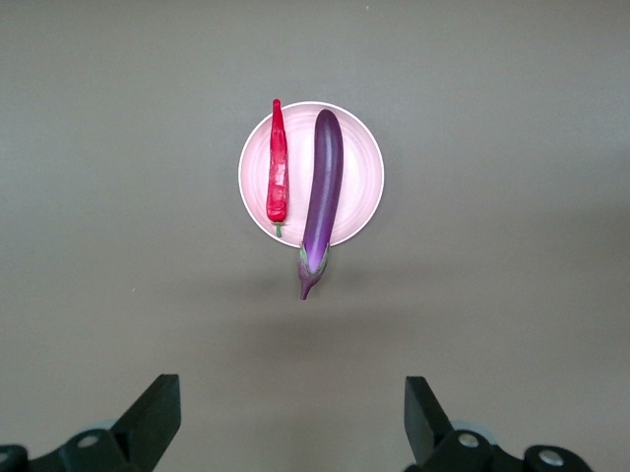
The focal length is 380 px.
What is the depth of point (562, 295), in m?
0.560
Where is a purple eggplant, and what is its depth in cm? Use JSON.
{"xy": [329, 140], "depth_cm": 47.2}
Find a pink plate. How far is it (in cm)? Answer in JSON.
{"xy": [364, 176], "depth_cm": 53.1}
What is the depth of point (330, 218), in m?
0.487
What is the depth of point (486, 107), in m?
0.527
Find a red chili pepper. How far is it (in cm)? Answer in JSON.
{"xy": [279, 169], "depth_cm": 51.2}
